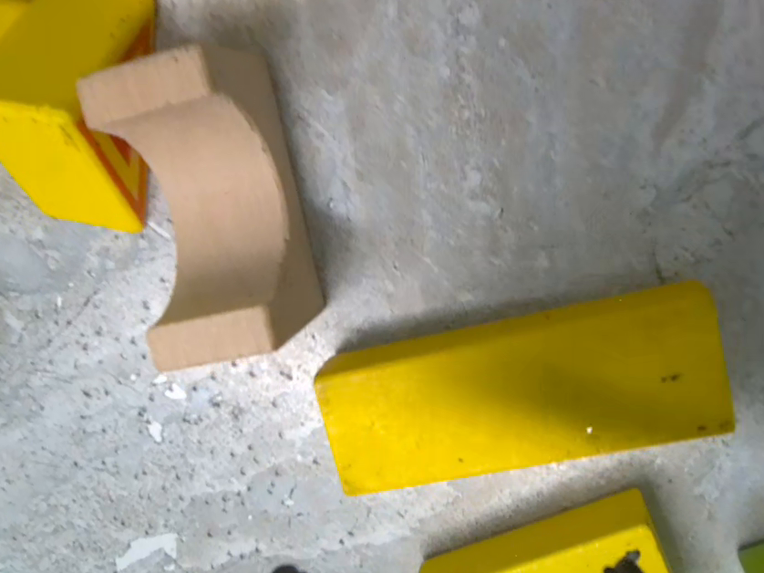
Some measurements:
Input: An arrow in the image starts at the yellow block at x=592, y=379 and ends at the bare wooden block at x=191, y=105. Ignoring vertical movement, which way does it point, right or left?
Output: left
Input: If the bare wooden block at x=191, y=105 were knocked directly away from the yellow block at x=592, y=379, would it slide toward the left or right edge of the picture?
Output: left
